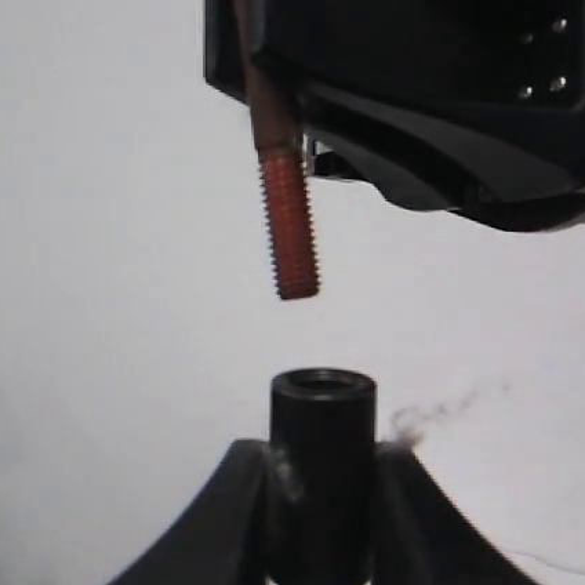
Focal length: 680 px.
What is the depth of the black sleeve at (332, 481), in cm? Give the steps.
Actual size ≈ 1.6 cm
Edges: (271, 480), (373, 483)
Size in the image = √((373 - 271)² + (483 - 480)²) = 102 px
Depth = focal length · actual size / size in the image = 680 · 1.6 / 102 = 10.7 cm
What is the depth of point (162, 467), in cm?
97.6
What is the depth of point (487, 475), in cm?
75.6
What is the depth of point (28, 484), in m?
1.116
